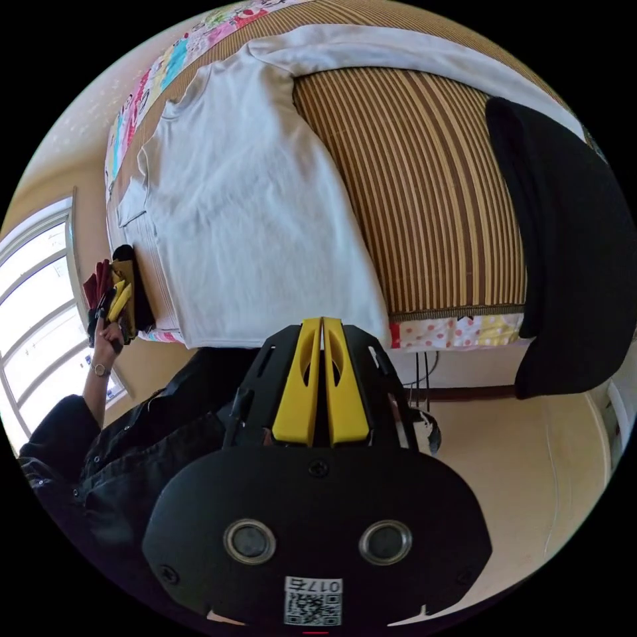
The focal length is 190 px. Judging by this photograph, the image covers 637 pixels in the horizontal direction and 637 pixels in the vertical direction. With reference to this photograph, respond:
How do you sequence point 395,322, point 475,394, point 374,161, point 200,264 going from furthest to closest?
point 475,394 → point 200,264 → point 395,322 → point 374,161

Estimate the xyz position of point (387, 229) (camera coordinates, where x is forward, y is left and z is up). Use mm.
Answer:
(213, -92, 124)

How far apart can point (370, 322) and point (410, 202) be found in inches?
6.60

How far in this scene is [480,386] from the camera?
97.0 cm

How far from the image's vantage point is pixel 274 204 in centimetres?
24.1

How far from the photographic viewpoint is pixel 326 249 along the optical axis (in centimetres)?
23.9

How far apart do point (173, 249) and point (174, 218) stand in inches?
3.29

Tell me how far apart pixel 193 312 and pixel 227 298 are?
168 millimetres

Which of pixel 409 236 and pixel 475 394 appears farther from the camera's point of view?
pixel 475 394

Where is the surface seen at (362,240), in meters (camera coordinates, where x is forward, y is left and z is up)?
(0.216, -0.058, 0.106)

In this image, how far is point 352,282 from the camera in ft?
0.790

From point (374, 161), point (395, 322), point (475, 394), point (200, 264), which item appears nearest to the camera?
point (374, 161)

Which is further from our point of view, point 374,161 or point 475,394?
point 475,394

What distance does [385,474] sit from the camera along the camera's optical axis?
0.042 meters

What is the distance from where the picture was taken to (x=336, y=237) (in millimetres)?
225

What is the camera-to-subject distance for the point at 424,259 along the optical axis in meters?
0.213

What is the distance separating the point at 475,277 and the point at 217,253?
44.4 centimetres

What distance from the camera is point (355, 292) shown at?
24.3 cm

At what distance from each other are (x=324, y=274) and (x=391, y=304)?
0.105 m

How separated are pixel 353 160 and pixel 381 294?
0.187 m

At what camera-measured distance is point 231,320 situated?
1.254ft

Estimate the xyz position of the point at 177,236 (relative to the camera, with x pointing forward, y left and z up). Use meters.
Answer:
(0.361, 0.353, 0.224)

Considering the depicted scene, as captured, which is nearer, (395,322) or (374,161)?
(374,161)
